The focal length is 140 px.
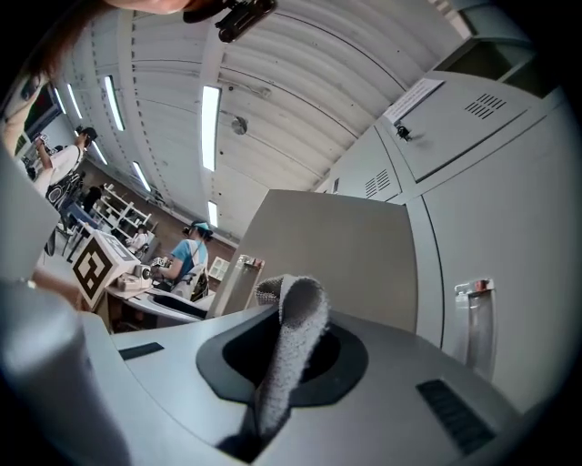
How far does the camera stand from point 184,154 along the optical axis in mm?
2117

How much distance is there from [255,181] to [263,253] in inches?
94.91

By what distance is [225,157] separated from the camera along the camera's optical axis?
2025 millimetres

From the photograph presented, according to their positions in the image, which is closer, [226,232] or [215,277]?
[215,277]

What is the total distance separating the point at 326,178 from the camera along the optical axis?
1.780m

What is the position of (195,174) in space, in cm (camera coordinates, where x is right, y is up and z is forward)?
(-205.4, 134.8, 253.0)

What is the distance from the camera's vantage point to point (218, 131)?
5.346ft

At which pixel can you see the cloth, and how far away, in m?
[297, 313], 0.090 m

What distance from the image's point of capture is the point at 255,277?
17.6cm

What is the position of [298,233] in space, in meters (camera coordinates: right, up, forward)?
(0.015, 0.003, 0.200)

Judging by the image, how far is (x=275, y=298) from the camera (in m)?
0.106

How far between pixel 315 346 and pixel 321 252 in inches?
4.67

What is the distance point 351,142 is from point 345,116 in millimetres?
314

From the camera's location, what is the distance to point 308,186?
6.969 feet

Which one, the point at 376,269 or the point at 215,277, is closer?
the point at 376,269

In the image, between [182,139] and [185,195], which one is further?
[185,195]

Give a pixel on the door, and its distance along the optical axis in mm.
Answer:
(336,255), 170 mm

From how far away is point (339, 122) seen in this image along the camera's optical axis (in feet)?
4.023

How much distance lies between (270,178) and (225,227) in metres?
2.873
